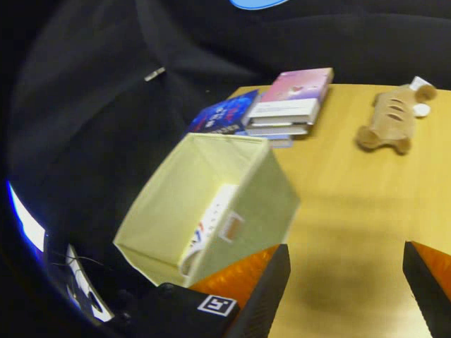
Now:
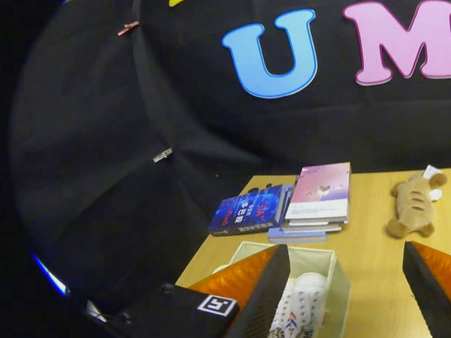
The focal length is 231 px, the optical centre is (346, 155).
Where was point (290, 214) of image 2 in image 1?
[254, 113]
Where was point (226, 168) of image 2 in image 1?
[216, 85]
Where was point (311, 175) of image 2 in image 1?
[288, 78]
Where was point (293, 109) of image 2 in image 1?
[279, 18]
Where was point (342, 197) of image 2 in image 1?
[311, 97]
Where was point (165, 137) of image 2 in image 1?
[159, 58]
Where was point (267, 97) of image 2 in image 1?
[254, 8]
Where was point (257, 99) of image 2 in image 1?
[244, 11]
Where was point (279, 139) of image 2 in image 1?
[266, 51]
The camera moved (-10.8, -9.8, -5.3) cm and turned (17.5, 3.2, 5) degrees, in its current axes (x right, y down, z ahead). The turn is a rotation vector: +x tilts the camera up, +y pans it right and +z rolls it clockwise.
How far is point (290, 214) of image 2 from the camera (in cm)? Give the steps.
Match in image 1: (254, 113)
Lens distortion: too large to triangulate
Depth ≈ 55.8 cm
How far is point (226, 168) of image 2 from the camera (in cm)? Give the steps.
Match in image 1: (216, 85)
Lens distortion: too large to triangulate
Depth ≈ 99.4 cm
